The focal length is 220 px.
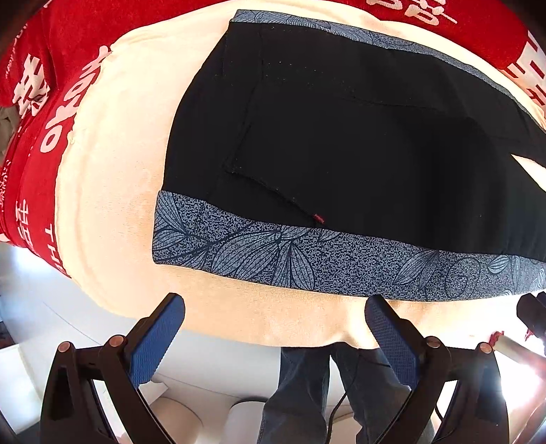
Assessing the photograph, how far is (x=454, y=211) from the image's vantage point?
0.143m

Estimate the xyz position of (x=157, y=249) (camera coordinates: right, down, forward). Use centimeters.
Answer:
(-8.9, 2.0, 15.1)

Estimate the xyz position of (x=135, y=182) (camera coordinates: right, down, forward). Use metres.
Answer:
(-0.142, -0.043, 0.190)

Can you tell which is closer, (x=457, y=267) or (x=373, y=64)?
(x=457, y=267)

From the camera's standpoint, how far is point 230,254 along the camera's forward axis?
0.510 feet

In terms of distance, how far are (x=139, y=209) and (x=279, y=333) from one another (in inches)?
7.12

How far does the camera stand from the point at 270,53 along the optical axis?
174mm

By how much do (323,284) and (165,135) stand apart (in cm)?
20.5

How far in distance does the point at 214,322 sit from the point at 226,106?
0.190m

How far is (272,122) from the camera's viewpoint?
0.161 metres

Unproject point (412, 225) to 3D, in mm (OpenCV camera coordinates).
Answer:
(112, 2, 150)

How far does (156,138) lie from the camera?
0.628 ft

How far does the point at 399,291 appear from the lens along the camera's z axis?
0.148 metres

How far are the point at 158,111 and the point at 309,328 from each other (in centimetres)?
27.1

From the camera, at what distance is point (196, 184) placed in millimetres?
156

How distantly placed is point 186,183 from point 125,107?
6.77 inches

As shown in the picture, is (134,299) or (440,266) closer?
(440,266)

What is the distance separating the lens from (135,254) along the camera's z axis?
0.186m

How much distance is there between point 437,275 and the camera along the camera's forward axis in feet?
0.464

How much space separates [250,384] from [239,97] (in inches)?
36.00
